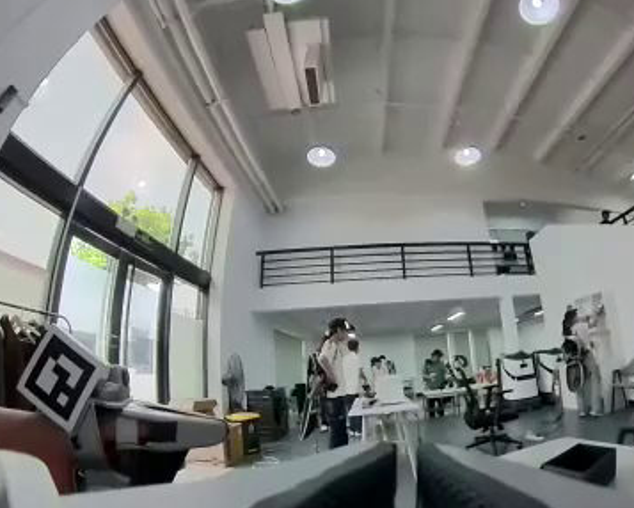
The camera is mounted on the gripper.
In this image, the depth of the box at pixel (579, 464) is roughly 36.7 cm.
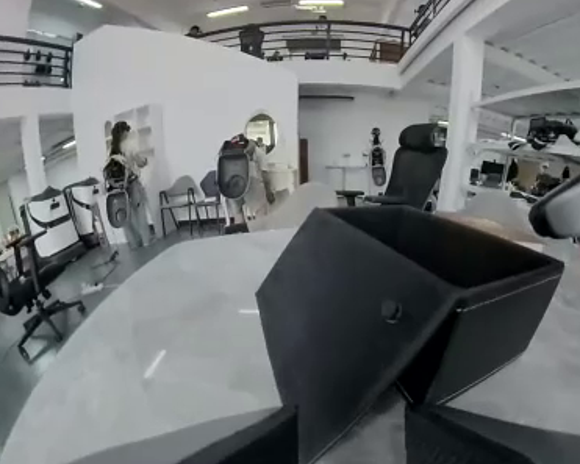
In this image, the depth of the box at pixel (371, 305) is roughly 11.7 cm.
